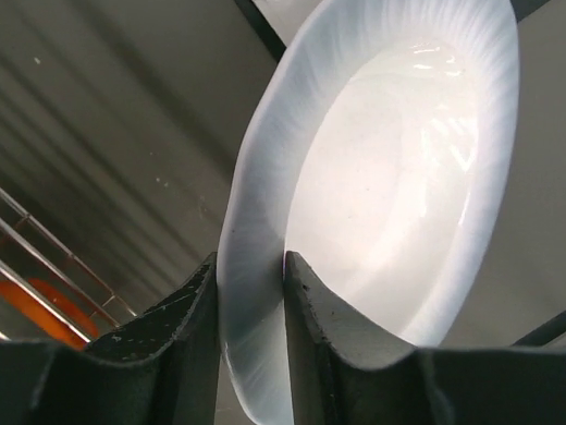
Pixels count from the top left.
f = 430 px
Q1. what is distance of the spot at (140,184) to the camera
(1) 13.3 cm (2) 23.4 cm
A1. (2) 23.4 cm

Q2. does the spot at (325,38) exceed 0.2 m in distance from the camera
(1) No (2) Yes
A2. (1) No

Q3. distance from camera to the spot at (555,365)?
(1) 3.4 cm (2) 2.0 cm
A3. (1) 3.4 cm

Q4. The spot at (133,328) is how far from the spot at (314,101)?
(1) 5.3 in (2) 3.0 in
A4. (2) 3.0 in

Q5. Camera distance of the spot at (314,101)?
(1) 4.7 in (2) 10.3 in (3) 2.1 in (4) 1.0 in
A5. (1) 4.7 in

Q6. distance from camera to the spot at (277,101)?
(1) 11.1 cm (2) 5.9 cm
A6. (1) 11.1 cm

